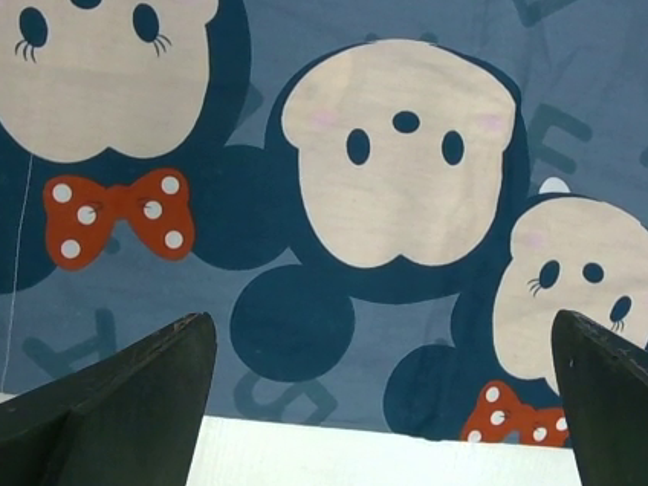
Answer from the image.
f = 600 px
Operator: Given the spot at (443, 6) and the spot at (178, 395), return the one farther from the camera. Answer in JSON.
Robot: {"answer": "spot at (443, 6)"}
Operator: distance camera the spot at (385, 303)
Answer in centimeters. No need to be exact. Answer in JSON.
Robot: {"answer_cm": 36}
Operator: Say whether the spot at (236, 421) is located less than 10 cm from the camera that shot this. Answer in JSON.
Robot: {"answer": false}
Operator: How far away does the spot at (509, 291) sit from the point where this was shot in centimeters? No need to be exact. Answer in JSON.
Robot: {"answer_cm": 37}
Operator: the depth at the spot at (191, 43) in centimeters? No need to be exact. Answer in JSON.
Robot: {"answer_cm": 33}
Operator: depth from camera for the spot at (236, 93)
Answer in centimeters. No need to be exact. Answer in JSON.
Robot: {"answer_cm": 33}
